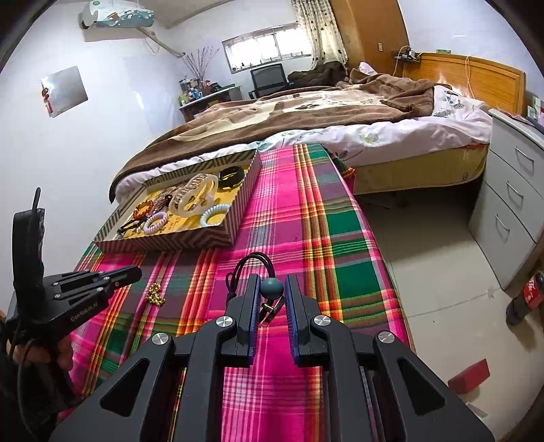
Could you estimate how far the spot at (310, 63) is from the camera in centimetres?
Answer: 203.8 cm
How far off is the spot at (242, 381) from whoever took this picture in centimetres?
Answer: 13.1 cm
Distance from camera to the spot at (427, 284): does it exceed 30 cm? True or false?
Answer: true
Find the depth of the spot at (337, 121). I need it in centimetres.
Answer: 70.9 cm
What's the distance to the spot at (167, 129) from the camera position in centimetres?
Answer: 201.8 cm
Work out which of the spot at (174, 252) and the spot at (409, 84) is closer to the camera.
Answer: the spot at (174, 252)
